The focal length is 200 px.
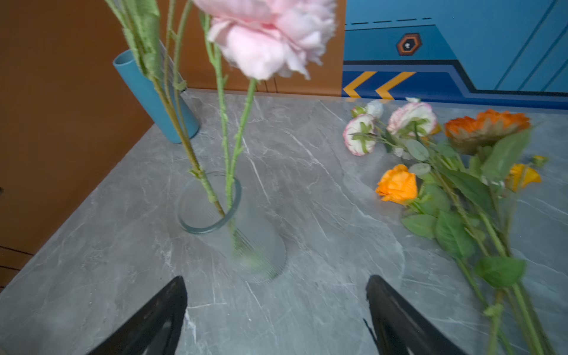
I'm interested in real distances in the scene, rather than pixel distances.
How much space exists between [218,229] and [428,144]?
14.63 inches

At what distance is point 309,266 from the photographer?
1.064ft

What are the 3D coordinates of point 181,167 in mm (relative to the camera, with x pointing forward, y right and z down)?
(518, -248, -10)

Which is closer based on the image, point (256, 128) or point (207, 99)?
point (256, 128)

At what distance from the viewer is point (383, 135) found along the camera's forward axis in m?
0.398

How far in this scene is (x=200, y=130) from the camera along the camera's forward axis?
590mm

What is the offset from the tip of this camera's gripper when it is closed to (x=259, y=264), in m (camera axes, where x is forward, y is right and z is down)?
(0.184, -0.024, 0.070)

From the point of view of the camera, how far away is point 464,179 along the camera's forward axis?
30.4cm

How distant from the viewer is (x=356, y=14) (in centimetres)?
42.2

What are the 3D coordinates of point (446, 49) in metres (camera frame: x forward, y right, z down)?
(0.411, 0.350, -0.236)

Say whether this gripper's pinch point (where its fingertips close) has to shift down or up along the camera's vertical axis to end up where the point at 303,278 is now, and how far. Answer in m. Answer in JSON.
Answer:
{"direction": "down", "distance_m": 0.109}

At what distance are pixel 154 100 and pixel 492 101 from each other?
77.1 cm

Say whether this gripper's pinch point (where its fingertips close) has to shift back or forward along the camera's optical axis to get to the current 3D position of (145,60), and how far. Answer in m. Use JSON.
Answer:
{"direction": "forward", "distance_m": 0.045}

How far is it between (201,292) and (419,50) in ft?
2.037

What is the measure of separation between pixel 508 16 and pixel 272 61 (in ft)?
1.693

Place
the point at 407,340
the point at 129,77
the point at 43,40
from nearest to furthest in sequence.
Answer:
the point at 407,340 < the point at 129,77 < the point at 43,40

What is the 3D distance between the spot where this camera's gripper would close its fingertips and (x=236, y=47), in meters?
0.112

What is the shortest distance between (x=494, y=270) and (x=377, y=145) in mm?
253

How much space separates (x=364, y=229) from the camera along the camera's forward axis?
0.339 m

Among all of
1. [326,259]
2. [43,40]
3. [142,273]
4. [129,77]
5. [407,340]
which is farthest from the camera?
[43,40]

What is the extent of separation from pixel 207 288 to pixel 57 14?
68.7 cm

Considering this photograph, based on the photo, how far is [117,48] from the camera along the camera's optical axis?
1.943ft

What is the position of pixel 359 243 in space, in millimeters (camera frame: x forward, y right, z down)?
(329, 136, 112)

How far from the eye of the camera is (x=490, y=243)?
0.282 meters

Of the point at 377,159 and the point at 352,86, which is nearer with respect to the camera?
the point at 377,159

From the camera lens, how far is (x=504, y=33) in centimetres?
36.4

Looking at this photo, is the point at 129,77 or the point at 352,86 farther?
the point at 352,86
